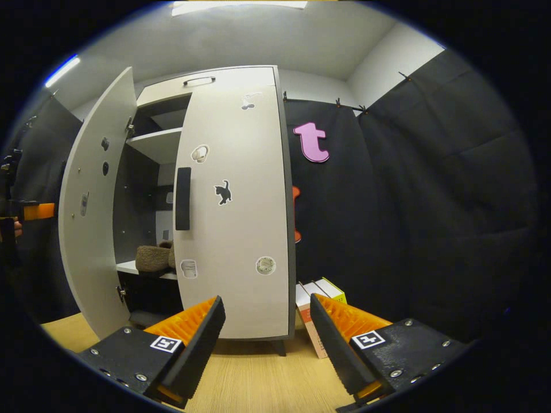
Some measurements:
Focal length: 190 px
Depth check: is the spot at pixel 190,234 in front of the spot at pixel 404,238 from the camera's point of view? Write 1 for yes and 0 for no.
1

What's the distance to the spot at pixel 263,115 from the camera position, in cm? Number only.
43.1

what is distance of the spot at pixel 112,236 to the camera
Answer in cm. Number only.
37.2

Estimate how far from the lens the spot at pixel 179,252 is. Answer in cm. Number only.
35.9

